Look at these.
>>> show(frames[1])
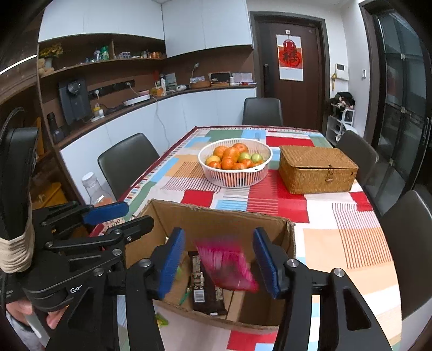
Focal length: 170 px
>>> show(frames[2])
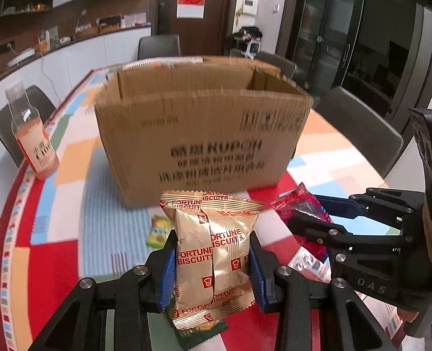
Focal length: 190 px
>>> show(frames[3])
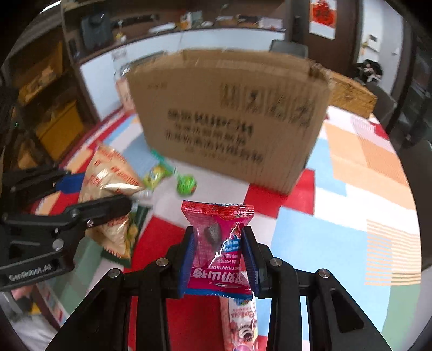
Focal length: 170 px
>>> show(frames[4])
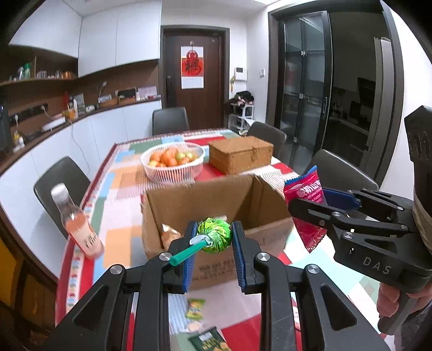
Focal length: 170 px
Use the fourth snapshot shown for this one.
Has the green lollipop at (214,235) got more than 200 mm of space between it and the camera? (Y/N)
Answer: N.
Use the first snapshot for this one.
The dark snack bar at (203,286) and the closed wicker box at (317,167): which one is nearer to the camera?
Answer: The dark snack bar.
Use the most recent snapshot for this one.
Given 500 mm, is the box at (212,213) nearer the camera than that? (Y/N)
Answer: Y.
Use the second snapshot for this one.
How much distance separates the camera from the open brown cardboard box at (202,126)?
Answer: Approximately 172 mm.
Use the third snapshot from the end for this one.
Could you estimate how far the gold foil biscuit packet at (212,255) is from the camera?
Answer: Approximately 88 mm.
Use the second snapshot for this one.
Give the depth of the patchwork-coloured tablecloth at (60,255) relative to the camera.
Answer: Approximately 167 mm.
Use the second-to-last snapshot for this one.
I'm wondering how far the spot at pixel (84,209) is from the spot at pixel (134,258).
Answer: Approximately 117 mm.
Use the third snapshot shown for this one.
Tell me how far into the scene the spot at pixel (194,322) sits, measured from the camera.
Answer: Approximately 126 mm.
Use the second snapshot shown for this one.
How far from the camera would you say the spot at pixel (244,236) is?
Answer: Approximately 96 mm.
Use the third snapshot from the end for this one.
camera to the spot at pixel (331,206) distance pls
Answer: Approximately 157 mm.
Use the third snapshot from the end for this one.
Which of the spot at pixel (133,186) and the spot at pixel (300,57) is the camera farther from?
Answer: The spot at pixel (300,57).
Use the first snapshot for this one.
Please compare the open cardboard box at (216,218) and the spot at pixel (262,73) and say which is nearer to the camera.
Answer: The open cardboard box at (216,218).
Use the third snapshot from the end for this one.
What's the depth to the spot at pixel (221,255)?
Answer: Approximately 89 mm.
